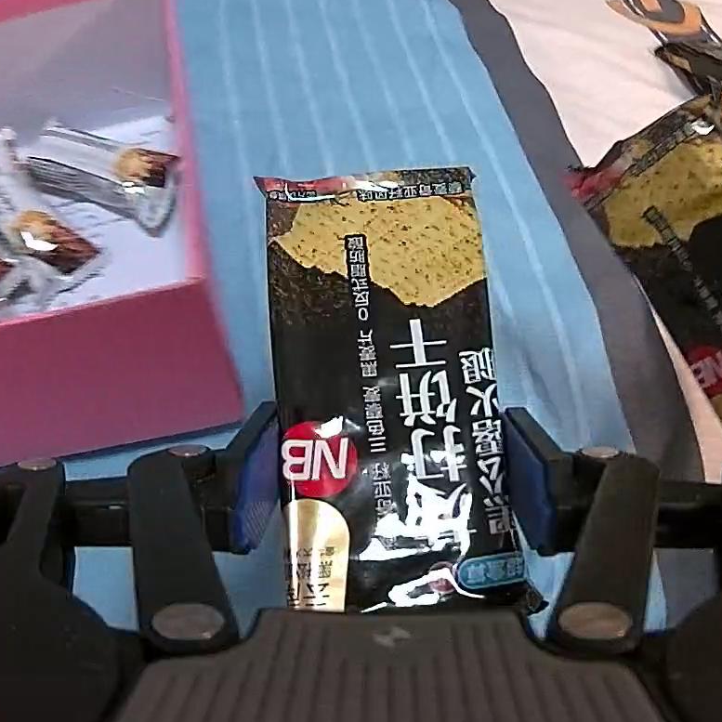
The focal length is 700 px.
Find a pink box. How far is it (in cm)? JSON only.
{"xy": [50, 39], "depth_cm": 32.6}
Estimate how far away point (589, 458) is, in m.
0.11
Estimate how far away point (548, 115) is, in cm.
42.9
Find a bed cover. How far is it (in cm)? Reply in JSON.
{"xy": [319, 64], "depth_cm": 44.0}
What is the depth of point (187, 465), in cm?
10.2
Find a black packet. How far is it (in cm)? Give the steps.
Position in the image: (380, 316)
Endpoints: (276, 399), (495, 382)
Span in pixels = sqrt((495 - 276)^2 + (399 - 382)^2) = 220 px
True span: about 4.7 cm
Distance = focal length * true span / span in pixels = 700 * 4.7 / 220 = 15.0 cm
